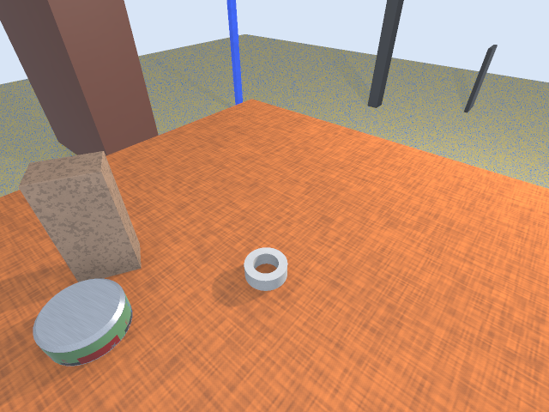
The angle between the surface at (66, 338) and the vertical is 90°.
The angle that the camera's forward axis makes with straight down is 52°.
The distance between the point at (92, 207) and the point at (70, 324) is 11.8cm.
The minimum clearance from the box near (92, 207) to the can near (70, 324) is 2.6cm.
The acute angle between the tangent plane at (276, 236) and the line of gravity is 90°.
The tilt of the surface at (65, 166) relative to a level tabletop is 0°.
